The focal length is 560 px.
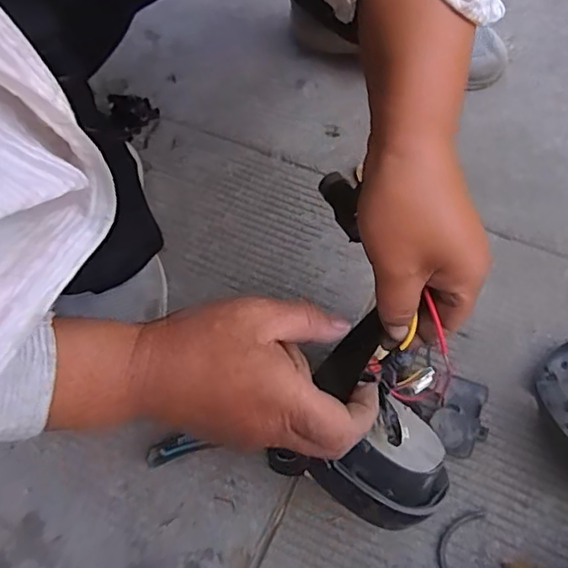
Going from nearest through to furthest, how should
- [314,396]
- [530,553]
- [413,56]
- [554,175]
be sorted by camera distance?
[413,56] < [314,396] < [530,553] < [554,175]

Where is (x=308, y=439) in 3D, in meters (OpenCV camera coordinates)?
(0.016, 0.081, 0.302)

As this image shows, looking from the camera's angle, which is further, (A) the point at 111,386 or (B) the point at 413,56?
(A) the point at 111,386

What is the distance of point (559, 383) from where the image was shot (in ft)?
1.409

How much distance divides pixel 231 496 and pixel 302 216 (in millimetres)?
255

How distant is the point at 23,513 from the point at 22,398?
0.257 meters

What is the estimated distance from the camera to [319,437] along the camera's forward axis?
298 millimetres

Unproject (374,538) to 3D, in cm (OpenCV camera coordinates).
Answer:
(7.2, 19.1, 42.5)

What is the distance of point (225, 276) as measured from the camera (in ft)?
1.767

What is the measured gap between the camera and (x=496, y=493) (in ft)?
1.370

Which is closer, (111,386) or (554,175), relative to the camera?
(111,386)

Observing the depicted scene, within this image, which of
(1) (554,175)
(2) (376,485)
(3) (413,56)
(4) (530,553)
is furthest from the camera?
(1) (554,175)

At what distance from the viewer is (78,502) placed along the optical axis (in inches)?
19.22

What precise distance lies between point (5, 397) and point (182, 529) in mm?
230

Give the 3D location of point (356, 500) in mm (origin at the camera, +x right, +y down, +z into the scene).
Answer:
(48, 133, 351)

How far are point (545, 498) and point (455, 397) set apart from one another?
9.9 centimetres

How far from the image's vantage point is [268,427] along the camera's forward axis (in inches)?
11.79

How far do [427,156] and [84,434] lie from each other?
0.388 m

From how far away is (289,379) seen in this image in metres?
0.297

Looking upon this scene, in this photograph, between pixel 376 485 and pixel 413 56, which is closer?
pixel 413 56

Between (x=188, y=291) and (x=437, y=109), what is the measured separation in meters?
0.332

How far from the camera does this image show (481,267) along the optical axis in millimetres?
282

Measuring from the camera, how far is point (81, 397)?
30.3 cm
